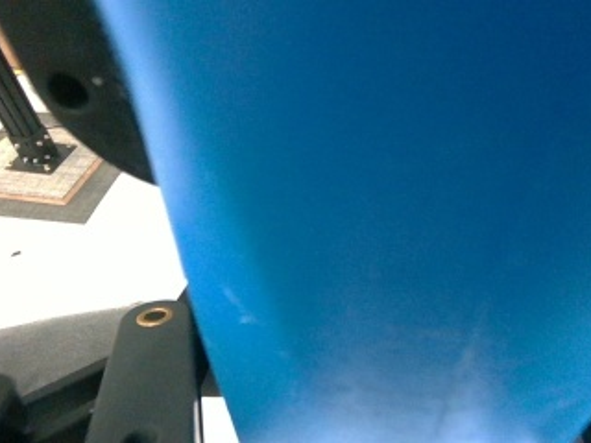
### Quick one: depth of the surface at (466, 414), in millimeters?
roughly 66 millimetres

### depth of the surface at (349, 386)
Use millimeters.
roughly 65 millimetres

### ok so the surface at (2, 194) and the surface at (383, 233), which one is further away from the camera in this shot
the surface at (2, 194)

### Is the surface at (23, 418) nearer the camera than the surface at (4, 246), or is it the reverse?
the surface at (23, 418)

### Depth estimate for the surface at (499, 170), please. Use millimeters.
roughly 39 millimetres

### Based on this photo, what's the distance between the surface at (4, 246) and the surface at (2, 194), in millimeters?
roughly 247 millimetres

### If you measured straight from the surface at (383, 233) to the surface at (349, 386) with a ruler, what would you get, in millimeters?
roughly 32 millimetres

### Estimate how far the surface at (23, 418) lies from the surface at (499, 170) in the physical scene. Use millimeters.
roughly 82 millimetres

